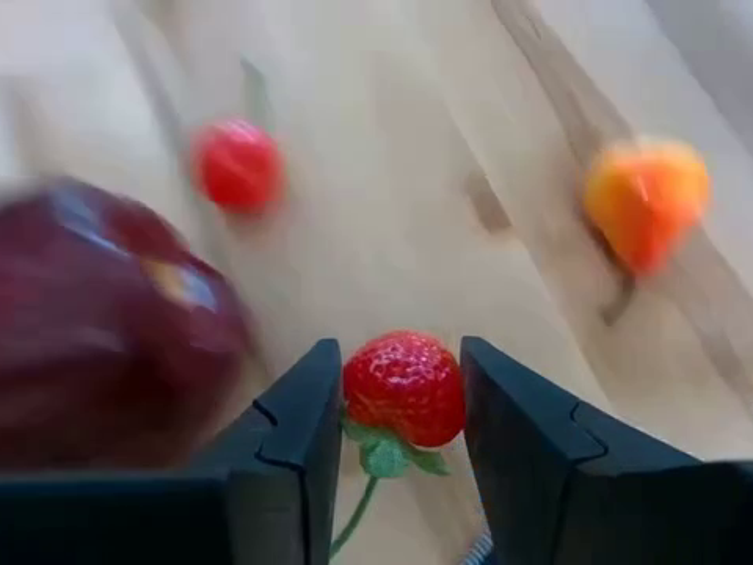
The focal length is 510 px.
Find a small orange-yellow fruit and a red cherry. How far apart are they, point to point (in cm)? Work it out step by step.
Small orange-yellow fruit: at (650, 182), depth ~ 13.8 cm
Red cherry: at (234, 151), depth ~ 14.1 cm
Offset in the image plane ~ 11.4 cm
Depth offset = 14.1 - 13.8 = 0.3 cm
Straight-line distance = sqrt(offset in the image plane**2 + depth offset**2) = sqrt(11.4**2 + 0.3**2) = 11.4 cm
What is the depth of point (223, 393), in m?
0.11
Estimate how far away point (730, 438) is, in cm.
14.6
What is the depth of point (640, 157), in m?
0.14
